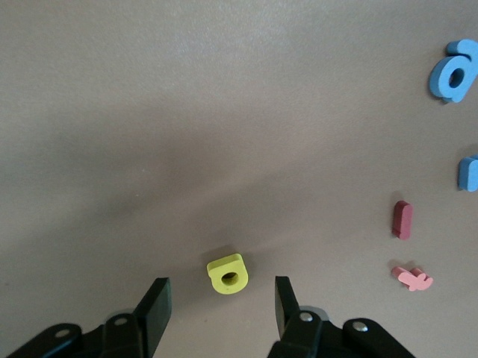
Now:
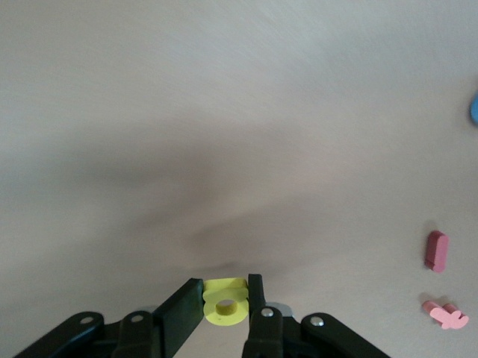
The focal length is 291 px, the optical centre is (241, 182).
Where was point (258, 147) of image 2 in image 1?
[226, 128]
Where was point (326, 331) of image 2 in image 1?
on the gripper
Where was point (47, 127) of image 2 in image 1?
[6, 117]
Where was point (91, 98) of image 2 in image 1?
[51, 86]
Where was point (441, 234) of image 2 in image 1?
[406, 204]
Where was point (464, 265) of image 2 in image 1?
[428, 231]
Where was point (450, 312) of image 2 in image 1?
[416, 275]
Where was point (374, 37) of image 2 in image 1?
[334, 13]
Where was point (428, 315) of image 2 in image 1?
[396, 279]
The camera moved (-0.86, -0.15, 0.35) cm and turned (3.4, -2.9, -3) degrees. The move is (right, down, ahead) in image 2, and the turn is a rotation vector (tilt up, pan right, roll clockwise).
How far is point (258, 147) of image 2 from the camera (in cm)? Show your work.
Match in image 1: (226, 128)
Lens distortion: small
Without the rotation = (226, 128) rotated by (-3.4, 2.9, 3) degrees = (243, 145)
Parallax in x = 243 - 258 = -15 px
Pixels from centre = 243 - 241 = 2 px
Depth = (focal length · move right - pixels from centre · move ahead) / parallax = (291 · (-0.86) - 2 · 0.35) / (-15) = (-250.26 - 0.7) / (-15) = -250.96 / (-15) = 16.7 cm
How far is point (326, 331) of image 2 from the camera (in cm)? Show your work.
Match in image 1: it moves with the camera, so can't triangulate
Depth ≈ 10.3 cm
